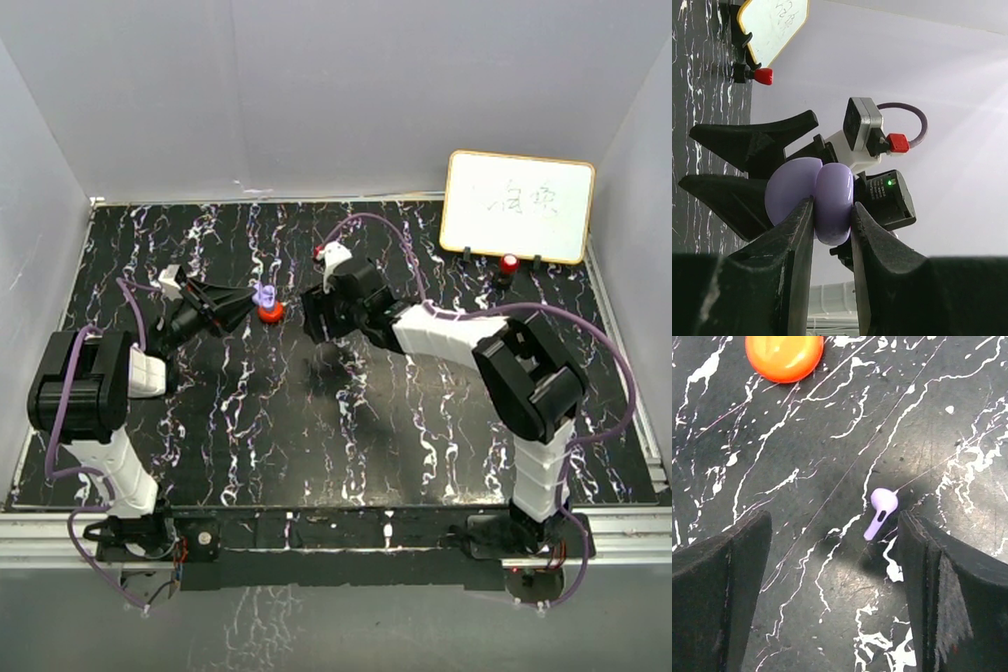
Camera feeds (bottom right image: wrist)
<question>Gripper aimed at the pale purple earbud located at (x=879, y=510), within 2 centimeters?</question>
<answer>No.</answer>
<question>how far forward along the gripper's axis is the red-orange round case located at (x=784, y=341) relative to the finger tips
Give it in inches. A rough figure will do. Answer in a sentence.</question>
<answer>The gripper's remaining advance to be level with the red-orange round case located at (x=784, y=341) is 4 inches.</answer>
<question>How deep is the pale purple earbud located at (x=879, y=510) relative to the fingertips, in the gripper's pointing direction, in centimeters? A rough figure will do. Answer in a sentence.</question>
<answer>The gripper's remaining advance to be level with the pale purple earbud located at (x=879, y=510) is 3 centimeters.</answer>
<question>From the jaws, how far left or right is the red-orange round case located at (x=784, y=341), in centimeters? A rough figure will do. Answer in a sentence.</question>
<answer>I need to move sideways to line up with the red-orange round case located at (x=784, y=341), and the move is 3 centimeters left.</answer>
